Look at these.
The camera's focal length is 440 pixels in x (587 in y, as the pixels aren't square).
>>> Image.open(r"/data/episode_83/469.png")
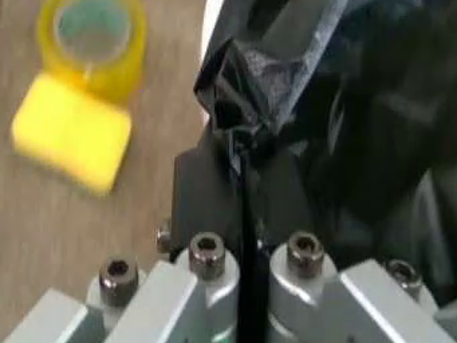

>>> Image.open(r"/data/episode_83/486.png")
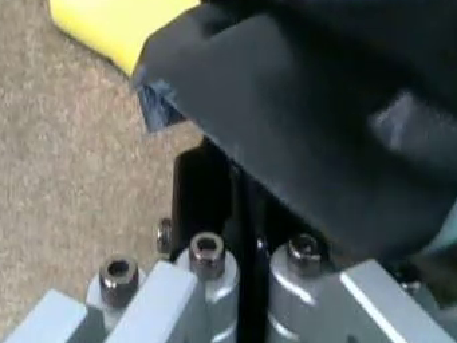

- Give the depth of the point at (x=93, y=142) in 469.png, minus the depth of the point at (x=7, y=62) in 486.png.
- 11.2cm
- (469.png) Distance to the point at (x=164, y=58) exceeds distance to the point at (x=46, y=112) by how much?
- around 10.1cm
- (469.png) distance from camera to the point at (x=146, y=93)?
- around 51.1cm
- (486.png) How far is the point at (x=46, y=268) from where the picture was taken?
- around 29.1cm
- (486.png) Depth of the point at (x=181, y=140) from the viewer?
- around 34.3cm
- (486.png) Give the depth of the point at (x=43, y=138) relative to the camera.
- around 31.6cm
